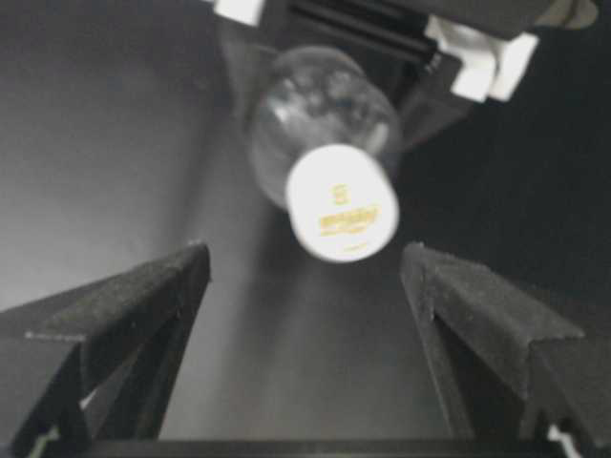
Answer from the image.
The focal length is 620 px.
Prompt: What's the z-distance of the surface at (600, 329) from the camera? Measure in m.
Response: 0.090 m

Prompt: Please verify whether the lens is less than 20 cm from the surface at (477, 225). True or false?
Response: false

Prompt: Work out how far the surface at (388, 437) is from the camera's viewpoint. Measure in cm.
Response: 43.5 cm

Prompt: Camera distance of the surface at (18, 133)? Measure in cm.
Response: 35.8 cm

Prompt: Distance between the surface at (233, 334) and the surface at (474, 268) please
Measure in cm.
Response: 29.5 cm

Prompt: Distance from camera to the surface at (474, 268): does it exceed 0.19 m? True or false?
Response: false

